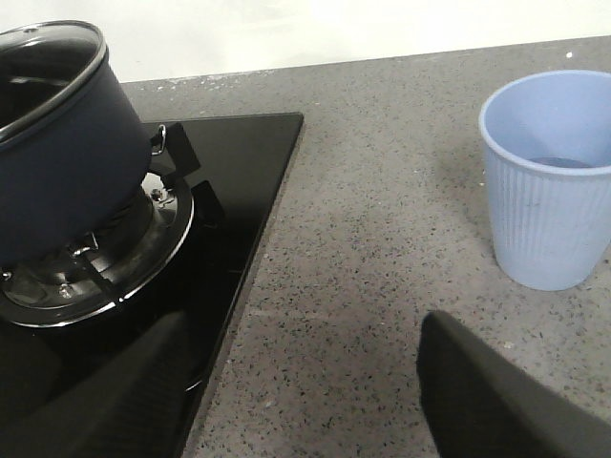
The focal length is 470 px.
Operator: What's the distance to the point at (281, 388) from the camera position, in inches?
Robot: Maybe 11.0 inches.
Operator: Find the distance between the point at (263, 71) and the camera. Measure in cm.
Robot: I'd say 55.3 centimetres.
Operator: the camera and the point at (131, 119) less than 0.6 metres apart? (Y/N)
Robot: Y
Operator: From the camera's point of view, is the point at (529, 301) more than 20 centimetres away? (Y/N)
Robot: Y
